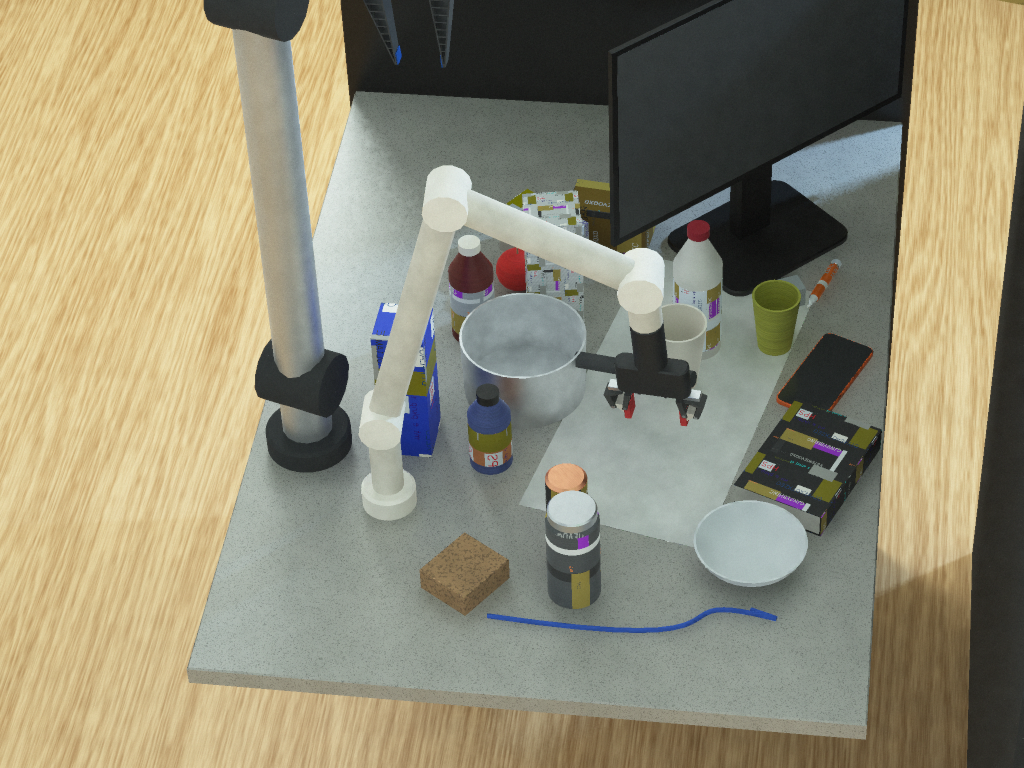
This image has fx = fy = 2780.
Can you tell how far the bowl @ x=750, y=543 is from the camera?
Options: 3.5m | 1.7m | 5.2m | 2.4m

3.5m

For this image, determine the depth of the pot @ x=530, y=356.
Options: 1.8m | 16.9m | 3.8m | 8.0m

3.8m

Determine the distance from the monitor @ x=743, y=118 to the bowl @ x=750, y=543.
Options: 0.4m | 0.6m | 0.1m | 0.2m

0.6m

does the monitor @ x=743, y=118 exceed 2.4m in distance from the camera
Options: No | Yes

Yes

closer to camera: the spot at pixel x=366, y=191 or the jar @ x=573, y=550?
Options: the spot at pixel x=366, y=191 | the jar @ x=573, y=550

the jar @ x=573, y=550

